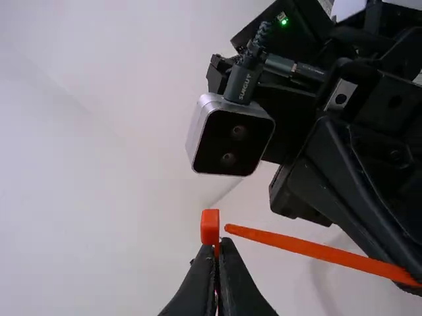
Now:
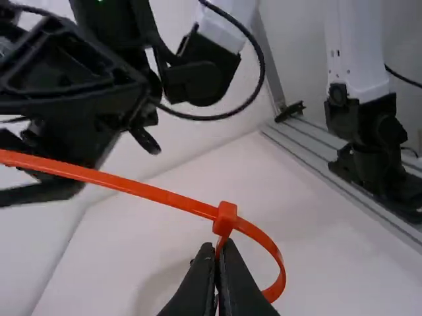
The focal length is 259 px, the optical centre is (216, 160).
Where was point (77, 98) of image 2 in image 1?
moved
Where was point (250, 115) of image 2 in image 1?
hidden
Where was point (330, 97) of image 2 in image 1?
moved
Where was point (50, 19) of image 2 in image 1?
moved
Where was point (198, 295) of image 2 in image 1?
on the gripper
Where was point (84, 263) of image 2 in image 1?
hidden
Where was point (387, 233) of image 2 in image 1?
out of view
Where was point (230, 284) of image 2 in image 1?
on the gripper
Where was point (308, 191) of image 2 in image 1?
out of view
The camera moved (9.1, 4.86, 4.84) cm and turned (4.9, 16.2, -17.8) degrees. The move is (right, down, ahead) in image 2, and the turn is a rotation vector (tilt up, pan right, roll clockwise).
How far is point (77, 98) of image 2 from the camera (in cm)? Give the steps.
In image 1: it moved, so can't triangulate
Depth by eye ≈ 12.9 cm
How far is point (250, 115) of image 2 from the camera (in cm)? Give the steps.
In image 1: hidden, so can't triangulate
Depth by eye ≈ 92.1 cm
